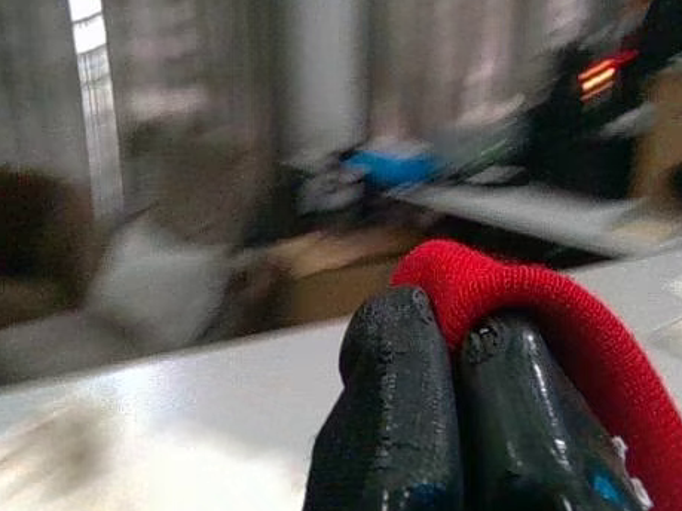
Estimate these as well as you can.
> Give me the direct distance from the surface at (559, 375) to the surface at (3, 499). I need it in millimeters. Number only.
389
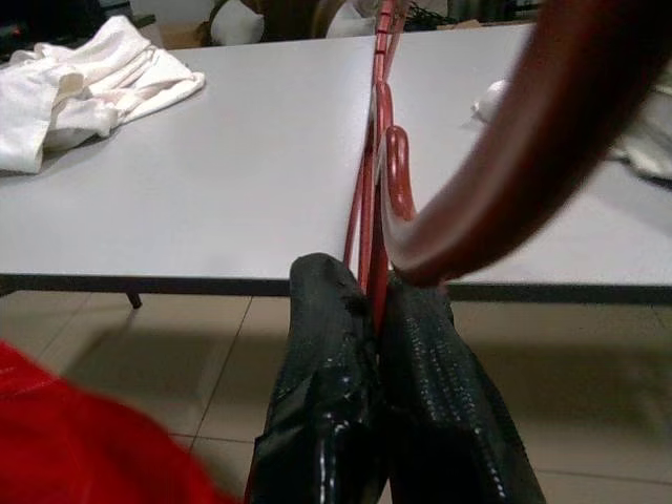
> Give me the direct distance from the surface at (274, 168) to the surface at (624, 146). I need it in millimeters. Number only.
267
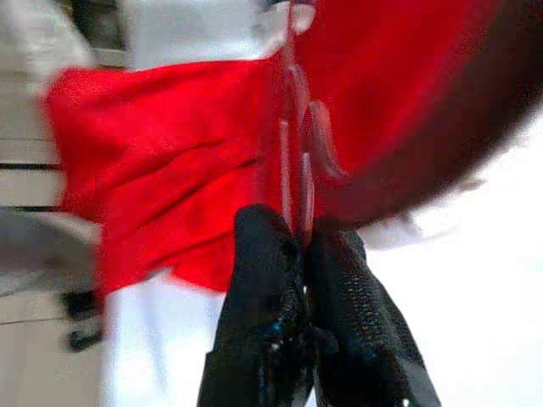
> Give me the direct distance from the surface at (243, 183) to the surface at (147, 287). I need it in millimeters. Number only.
103
